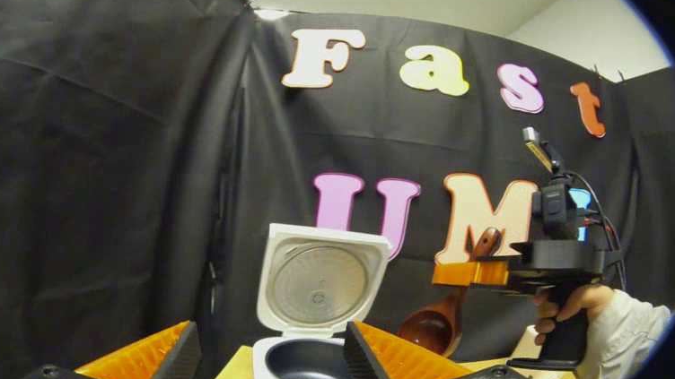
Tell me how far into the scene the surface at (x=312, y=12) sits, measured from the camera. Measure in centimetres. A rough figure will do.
about 107 cm
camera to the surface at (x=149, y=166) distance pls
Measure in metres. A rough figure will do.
about 0.50 m
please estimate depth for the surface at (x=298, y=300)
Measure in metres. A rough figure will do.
about 0.52 m
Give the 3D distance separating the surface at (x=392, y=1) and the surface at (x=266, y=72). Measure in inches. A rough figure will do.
about 32 in
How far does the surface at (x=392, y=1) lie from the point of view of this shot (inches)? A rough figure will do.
about 44 in
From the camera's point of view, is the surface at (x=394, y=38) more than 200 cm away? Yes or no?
no
